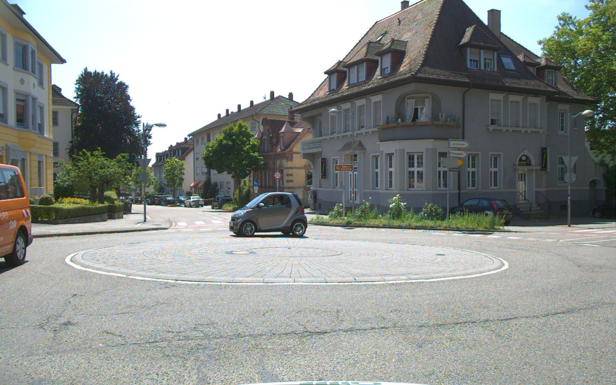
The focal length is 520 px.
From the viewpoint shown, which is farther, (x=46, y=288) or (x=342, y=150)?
(x=342, y=150)

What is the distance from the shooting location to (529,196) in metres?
36.3

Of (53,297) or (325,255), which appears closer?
(53,297)

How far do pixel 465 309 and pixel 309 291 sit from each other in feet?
7.06

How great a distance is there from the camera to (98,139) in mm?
50186

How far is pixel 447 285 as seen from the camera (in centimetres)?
805

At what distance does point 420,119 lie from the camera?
1314 inches

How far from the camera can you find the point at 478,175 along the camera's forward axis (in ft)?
111

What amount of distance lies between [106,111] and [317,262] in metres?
47.3

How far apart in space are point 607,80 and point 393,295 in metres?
41.2

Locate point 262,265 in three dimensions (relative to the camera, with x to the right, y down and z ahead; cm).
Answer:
(-99, 141, 1010)

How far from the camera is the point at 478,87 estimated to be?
3357cm

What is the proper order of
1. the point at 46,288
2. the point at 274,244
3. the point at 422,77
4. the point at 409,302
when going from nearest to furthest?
the point at 409,302 < the point at 46,288 < the point at 274,244 < the point at 422,77

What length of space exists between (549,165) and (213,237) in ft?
90.1

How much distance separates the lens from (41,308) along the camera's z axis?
6.48 m

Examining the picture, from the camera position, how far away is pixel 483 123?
111 ft

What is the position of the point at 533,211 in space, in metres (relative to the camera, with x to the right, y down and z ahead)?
(15.01, 1.44, 35.23)

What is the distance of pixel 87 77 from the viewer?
53.0 m

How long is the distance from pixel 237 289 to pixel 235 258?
3.73 meters

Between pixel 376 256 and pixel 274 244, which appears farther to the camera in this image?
pixel 274 244

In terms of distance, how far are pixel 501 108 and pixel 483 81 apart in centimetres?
275

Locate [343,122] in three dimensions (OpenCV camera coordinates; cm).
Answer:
(226, -482, 3901)

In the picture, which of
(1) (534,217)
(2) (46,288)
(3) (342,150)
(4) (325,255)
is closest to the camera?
(2) (46,288)
